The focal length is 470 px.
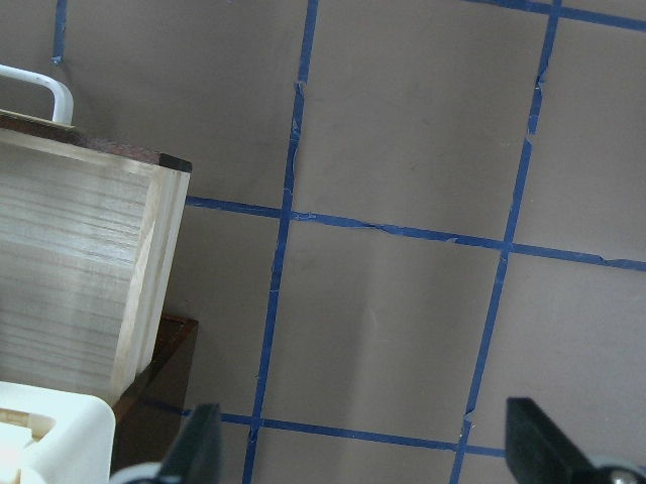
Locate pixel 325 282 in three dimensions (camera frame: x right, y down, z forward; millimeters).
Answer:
(0, 43, 507)

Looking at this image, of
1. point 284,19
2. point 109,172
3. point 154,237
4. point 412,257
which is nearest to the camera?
point 154,237

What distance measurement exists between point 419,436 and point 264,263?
0.878 feet

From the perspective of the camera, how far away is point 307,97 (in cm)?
47.3

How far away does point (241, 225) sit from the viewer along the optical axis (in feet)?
1.63

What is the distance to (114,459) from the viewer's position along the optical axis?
0.32 metres

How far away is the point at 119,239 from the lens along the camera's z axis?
0.38 m

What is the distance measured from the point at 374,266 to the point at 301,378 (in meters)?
0.15

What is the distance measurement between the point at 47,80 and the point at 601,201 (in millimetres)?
518

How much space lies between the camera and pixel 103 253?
1.253ft

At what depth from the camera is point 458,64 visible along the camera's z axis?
1.538ft

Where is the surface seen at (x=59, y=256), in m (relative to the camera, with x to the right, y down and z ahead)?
(-0.218, 0.011, 0.383)

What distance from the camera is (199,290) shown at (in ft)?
1.67

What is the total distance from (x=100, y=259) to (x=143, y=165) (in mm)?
115

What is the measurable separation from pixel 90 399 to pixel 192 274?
8.65 inches

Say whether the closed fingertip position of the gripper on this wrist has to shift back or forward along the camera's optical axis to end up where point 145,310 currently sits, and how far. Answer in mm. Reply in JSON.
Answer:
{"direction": "forward", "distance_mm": 189}

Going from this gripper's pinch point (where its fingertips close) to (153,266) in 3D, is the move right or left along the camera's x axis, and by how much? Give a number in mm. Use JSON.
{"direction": "left", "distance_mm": 137}

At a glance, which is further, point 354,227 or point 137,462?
point 354,227

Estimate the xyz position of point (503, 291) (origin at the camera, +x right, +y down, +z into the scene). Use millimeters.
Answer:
(194, 53, 511)

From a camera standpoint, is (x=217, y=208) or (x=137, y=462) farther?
(x=217, y=208)

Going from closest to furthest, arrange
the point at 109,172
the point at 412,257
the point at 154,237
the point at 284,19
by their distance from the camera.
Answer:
the point at 154,237, the point at 109,172, the point at 284,19, the point at 412,257

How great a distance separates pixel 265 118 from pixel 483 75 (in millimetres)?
224

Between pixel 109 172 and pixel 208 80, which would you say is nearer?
pixel 109 172

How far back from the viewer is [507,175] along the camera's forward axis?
19.23 inches

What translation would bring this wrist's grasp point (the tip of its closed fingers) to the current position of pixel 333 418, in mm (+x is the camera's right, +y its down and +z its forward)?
(-2, 143, 376)

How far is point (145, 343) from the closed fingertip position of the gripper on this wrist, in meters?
0.26

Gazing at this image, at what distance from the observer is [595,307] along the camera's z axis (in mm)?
514
